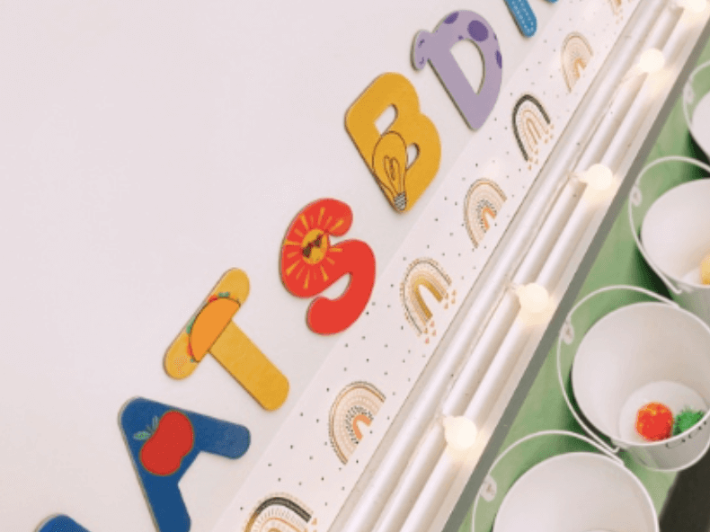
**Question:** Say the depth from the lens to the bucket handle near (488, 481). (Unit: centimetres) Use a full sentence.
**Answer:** The distance between the lens and the bucket handle near (488, 481) is 75.5 cm.

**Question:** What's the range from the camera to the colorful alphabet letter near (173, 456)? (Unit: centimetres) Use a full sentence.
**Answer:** Relative to the camera, the colorful alphabet letter near (173, 456) sits at a depth of 60.8 cm.

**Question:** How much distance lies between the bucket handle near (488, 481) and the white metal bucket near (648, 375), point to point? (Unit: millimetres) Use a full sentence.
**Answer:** Going straight from the bucket handle near (488, 481) to the white metal bucket near (648, 375) covers 151 mm.

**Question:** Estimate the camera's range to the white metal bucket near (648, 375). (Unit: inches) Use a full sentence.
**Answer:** The white metal bucket near (648, 375) sits 33.6 in from the camera.

